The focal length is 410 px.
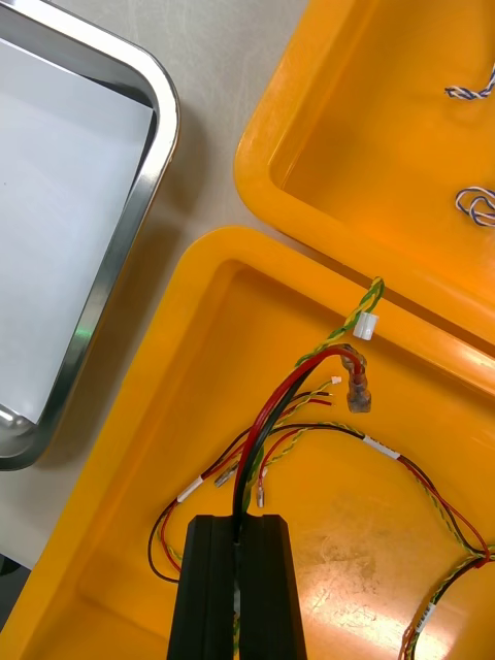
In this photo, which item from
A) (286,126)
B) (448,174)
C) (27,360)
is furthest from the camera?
(27,360)

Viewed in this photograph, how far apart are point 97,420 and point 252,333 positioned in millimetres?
121

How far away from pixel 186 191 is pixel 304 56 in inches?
4.03

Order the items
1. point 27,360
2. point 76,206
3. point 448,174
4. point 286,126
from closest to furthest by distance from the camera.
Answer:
point 286,126 < point 448,174 < point 76,206 < point 27,360

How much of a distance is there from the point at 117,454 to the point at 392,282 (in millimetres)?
153

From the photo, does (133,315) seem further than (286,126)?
Yes

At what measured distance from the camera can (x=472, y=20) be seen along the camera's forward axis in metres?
0.210

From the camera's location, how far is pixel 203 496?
0.269 m

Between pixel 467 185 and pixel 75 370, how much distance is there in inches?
9.61

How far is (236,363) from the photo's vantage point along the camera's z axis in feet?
0.830

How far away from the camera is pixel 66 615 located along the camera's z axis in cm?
27.6

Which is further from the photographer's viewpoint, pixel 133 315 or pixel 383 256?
pixel 133 315

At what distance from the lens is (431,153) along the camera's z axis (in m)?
0.223

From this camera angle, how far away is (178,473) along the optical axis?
26.9 centimetres

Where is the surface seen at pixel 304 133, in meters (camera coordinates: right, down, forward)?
(0.037, -0.109, 0.226)

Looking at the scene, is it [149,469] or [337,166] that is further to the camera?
[149,469]

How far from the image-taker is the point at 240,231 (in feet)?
0.576

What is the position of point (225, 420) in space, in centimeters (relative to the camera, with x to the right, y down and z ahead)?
(-0.8, 5.8, 25.9)

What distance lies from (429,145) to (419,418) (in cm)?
15.7

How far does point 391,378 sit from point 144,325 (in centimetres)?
15.6

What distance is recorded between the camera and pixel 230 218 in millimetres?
243

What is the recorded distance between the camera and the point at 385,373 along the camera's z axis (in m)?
0.245

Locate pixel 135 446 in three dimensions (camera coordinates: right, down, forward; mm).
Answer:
(-54, 61, 212)
